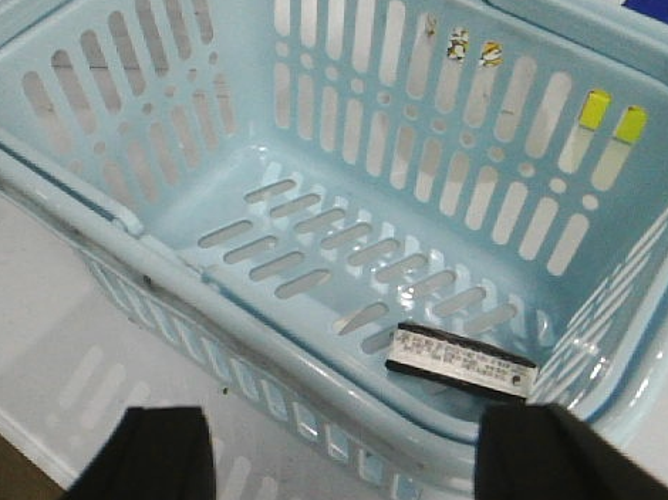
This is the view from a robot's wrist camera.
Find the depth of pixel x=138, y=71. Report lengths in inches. It's 15.4 inches away.
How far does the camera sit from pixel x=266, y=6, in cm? It's 42.4 centimetres away.
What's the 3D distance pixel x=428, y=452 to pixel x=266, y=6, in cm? Roughly 30.9 centimetres in a straight line.
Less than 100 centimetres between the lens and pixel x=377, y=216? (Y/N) Y
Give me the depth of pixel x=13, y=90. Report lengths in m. Its depth is about 0.317 metres.
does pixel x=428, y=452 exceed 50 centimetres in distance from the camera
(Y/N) N
